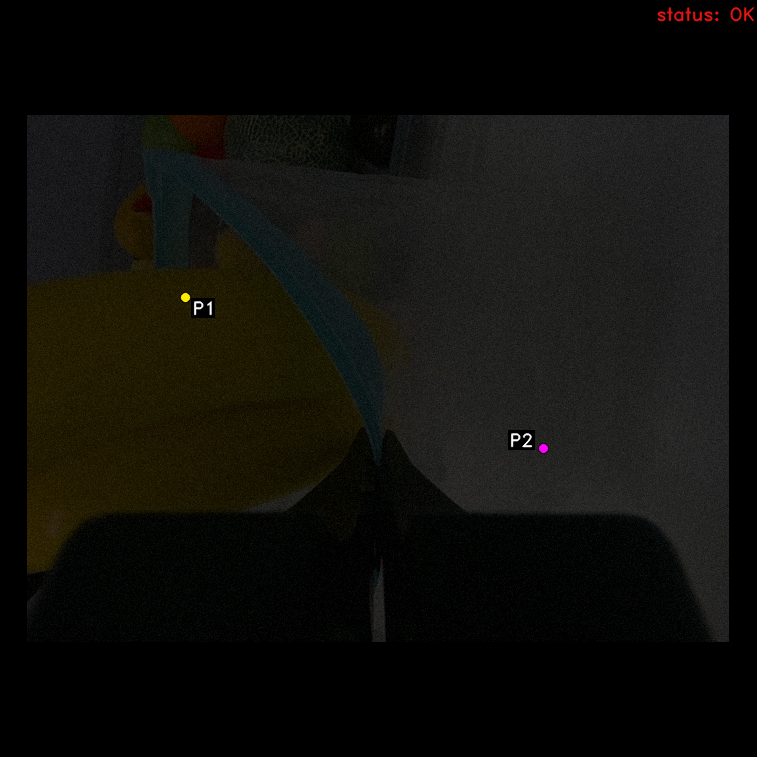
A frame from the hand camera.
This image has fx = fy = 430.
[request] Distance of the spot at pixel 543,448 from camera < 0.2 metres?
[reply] No
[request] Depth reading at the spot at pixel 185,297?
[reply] 0.115 metres.
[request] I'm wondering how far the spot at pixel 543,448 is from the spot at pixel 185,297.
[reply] They're about 0.314 metres apart.
